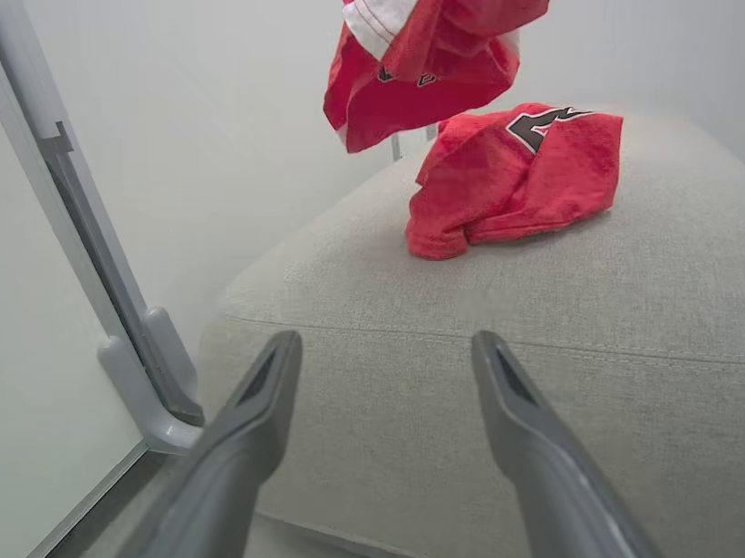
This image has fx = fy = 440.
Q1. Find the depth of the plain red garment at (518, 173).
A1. ~14.3 inches

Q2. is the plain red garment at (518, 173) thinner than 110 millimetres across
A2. Nope

